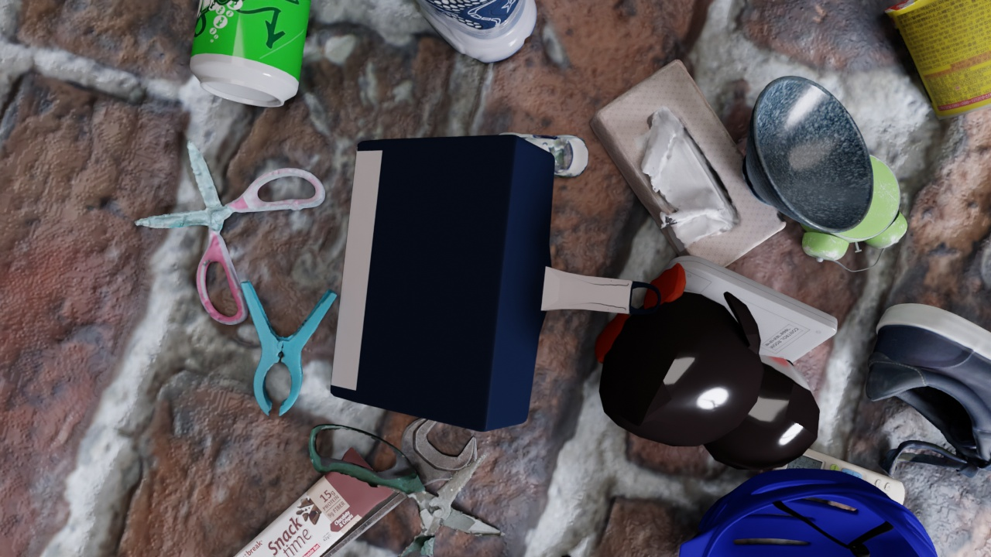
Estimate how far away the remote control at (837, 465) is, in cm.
65.8
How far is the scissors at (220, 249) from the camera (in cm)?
63.9
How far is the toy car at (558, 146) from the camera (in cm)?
64.4
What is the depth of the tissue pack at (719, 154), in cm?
63.2
